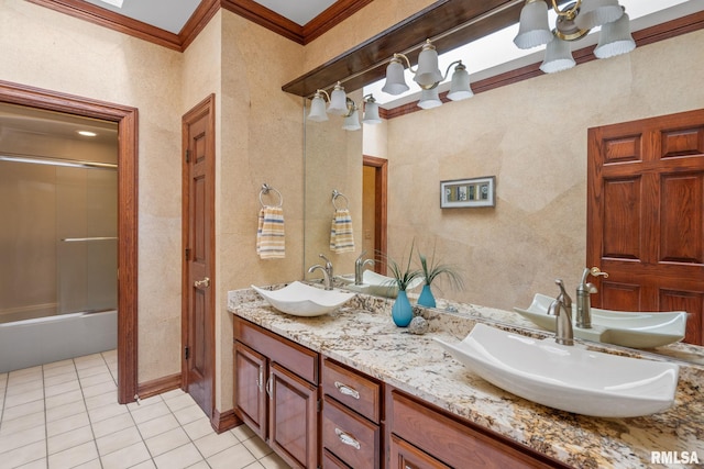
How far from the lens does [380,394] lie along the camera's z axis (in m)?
1.16

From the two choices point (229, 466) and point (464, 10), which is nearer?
point (464, 10)

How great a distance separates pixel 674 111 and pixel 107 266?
4.61m

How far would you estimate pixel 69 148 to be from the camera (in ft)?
11.2

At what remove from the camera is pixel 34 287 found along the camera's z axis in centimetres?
331

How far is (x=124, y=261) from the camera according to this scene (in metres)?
2.30

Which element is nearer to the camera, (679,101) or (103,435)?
(679,101)

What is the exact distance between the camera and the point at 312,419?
4.73 ft

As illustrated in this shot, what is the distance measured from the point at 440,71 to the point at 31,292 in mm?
4261

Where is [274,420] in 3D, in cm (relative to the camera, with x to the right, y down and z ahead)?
(-40, 96, 169)

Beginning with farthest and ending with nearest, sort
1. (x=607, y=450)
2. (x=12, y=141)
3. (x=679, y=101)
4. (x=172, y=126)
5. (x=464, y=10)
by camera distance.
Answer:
(x=12, y=141) → (x=172, y=126) → (x=464, y=10) → (x=679, y=101) → (x=607, y=450)

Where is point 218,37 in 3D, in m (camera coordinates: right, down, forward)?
(-0.82, -1.21, 2.00)

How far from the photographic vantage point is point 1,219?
3188mm

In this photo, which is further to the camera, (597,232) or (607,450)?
(597,232)

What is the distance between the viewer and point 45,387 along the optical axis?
8.32 ft

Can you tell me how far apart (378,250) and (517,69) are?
3.68 ft

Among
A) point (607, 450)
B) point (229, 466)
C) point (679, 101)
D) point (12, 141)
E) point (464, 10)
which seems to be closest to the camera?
point (607, 450)

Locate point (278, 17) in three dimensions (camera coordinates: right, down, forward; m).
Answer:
(-0.49, -1.45, 2.17)

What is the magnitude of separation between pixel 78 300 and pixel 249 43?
3.20m

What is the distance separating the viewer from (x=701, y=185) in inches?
39.1

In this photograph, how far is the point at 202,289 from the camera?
2.26m

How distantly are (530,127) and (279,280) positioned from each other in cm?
174

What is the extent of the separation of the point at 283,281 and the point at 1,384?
2.41 m
